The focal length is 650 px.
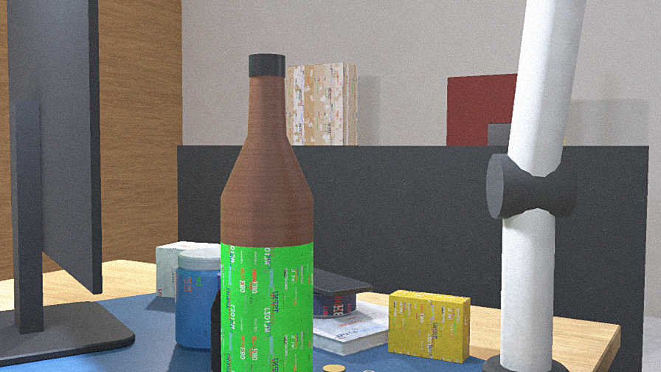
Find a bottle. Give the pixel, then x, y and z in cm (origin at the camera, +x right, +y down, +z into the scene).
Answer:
(266,239), at (-4.9, 4.1, 49.8)

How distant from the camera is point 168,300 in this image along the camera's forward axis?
96.5cm

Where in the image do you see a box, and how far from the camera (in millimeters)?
(429,325), 700 millimeters

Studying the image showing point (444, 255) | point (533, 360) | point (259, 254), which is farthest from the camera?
point (444, 255)

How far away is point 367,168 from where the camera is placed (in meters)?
1.220

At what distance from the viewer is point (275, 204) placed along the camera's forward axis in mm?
498

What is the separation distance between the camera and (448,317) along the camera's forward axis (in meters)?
0.690

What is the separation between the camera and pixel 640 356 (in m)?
0.993

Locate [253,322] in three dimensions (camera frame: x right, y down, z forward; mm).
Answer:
(-60, 105, 502)

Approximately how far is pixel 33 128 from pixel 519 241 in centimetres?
55.2

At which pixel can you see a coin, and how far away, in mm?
(333, 368), 663 mm

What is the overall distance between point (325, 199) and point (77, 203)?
71.9 cm

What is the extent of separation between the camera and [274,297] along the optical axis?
50.2 cm

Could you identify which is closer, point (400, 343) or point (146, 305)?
point (400, 343)

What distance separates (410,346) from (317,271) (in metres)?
0.209

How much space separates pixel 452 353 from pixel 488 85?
2.256m

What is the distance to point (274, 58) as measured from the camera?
1.690 ft

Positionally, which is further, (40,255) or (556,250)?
(556,250)

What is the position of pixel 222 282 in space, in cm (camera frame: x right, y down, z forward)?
(-8.7, 7.8, 52.3)

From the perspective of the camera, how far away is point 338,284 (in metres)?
0.800
